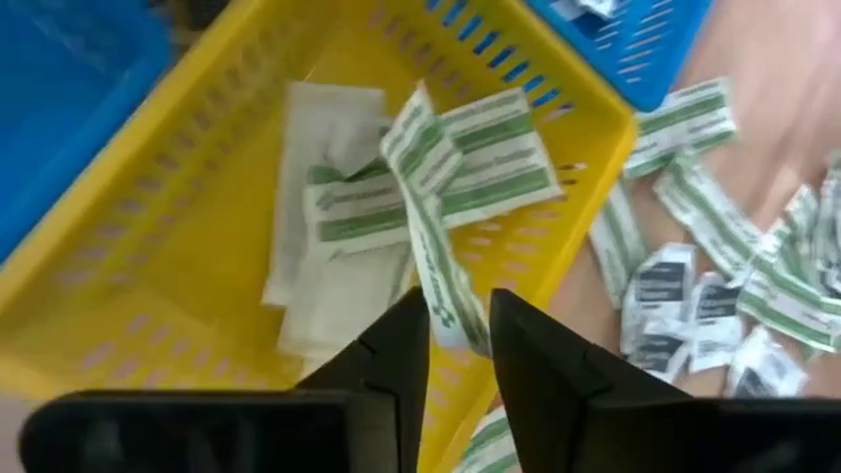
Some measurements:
* **shift to point the jaws at the white packet @ (x=766, y=375):** right: 18.5cm; down: 9.9cm
* **sideways and up-down TCP shift to the blue bin @ (x=83, y=46):** left: 11.2cm; up: 6.7cm
* **the green-and-white strip @ (x=690, y=122) up/down offset (gripper frame):** up: 3.7cm
* **the blue bin @ (x=83, y=46) distance along gripper axis:** 4.2cm
